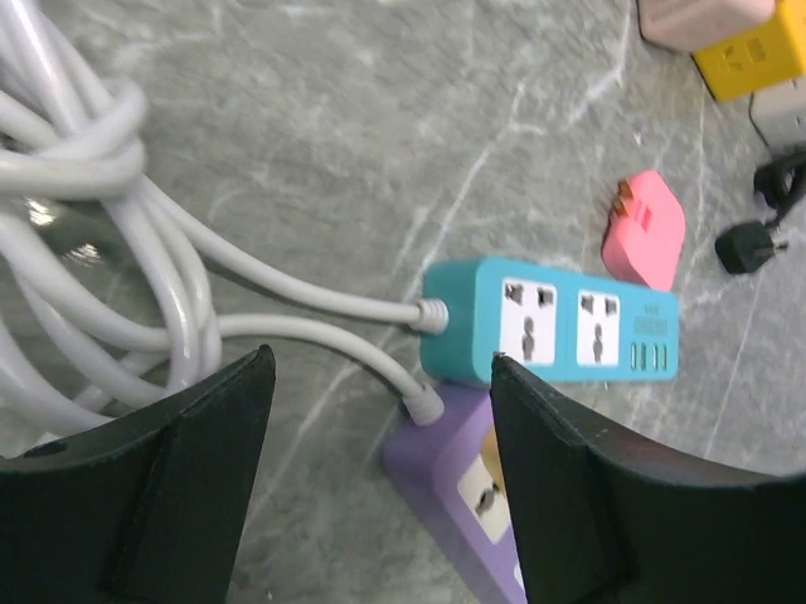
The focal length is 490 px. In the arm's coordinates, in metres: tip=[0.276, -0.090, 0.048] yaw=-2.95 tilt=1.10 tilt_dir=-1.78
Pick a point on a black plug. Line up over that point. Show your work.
Black plug: at (746, 246)
Going straight down, the gripper lands at: (321, 359)
Error right in the picture: about 0.331 m
Error up in the picture: about 0.082 m
Picture right, in the arm's axes = (cos(yaw), sin(yaw)) = (cos(-2.95), sin(-2.95)) = (-0.982, -0.190)
Picture up, in the arm's axes = (-sin(yaw), cos(yaw)) = (0.190, -0.982)
Move = error right * picture right + error up * picture up = 0.331 * (-0.982, -0.190) + 0.082 * (0.190, -0.982) = (-0.309, -0.143) m
New position = tip + move = (0.276, -0.090) + (-0.309, -0.143) = (-0.033, -0.233) m
Distance to move = sqrt((-0.309)^2 + (-0.143)^2) = 0.340 m
Lined up before the move (within 0.02 m)? 0.340 >= 0.02, so no
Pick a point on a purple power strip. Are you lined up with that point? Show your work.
Purple power strip: at (435, 466)
Going straight down, the gripper lands at: (321, 359)
Error right in the picture: about 0.029 m
Error up in the picture: about -0.036 m
Picture right, in the arm's axes = (cos(yaw), sin(yaw)) = (cos(-2.95), sin(-2.95)) = (-0.982, -0.190)
Picture up, in the arm's axes = (-sin(yaw), cos(yaw)) = (0.190, -0.982)
Move = error right * picture right + error up * picture up = 0.029 * (-0.982, -0.190) + (-0.036) * (0.190, -0.982) = (-0.035, 0.030) m
New position = tip + move = (0.276, -0.090) + (-0.035, 0.030) = (0.241, -0.060) m
Distance to move = sqrt((-0.035)^2 + 0.030^2) = 0.046 m
Lined up (within 0.02 m)? 0.046 >= 0.02, so no
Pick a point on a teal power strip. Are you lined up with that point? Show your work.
Teal power strip: at (572, 326)
Going straight down, the gripper lands at: (321, 359)
Error right in the picture: about 0.105 m
Error up in the picture: about 0.015 m
Picture right, in the arm's axes = (cos(yaw), sin(yaw)) = (cos(-2.95), sin(-2.95)) = (-0.982, -0.190)
Picture up, in the arm's axes = (-sin(yaw), cos(yaw)) = (0.190, -0.982)
Move = error right * picture right + error up * picture up = 0.105 * (-0.982, -0.190) + 0.015 * (0.190, -0.982) = (-0.100, -0.035) m
New position = tip + move = (0.276, -0.090) + (-0.100, -0.035) = (0.176, -0.125) m
Distance to move = sqrt((-0.100)^2 + (-0.035)^2) = 0.106 m
Lined up (within 0.02 m)? 0.106 >= 0.02, so no
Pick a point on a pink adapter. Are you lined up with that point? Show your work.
Pink adapter: at (645, 235)
Going straight down, the gripper lands at: (321, 359)
Error right in the picture: about 0.194 m
Error up in the picture: about 0.070 m
Picture right, in the arm's axes = (cos(yaw), sin(yaw)) = (cos(-2.95), sin(-2.95)) = (-0.982, -0.190)
Picture up, in the arm's axes = (-sin(yaw), cos(yaw)) = (0.190, -0.982)
Move = error right * picture right + error up * picture up = 0.194 * (-0.982, -0.190) + 0.070 * (0.190, -0.982) = (-0.177, -0.106) m
New position = tip + move = (0.276, -0.090) + (-0.177, -0.106) = (0.099, -0.196) m
Distance to move = sqrt((-0.177)^2 + (-0.106)^2) = 0.206 m
Lined up (within 0.02 m)? 0.206 >= 0.02, so no
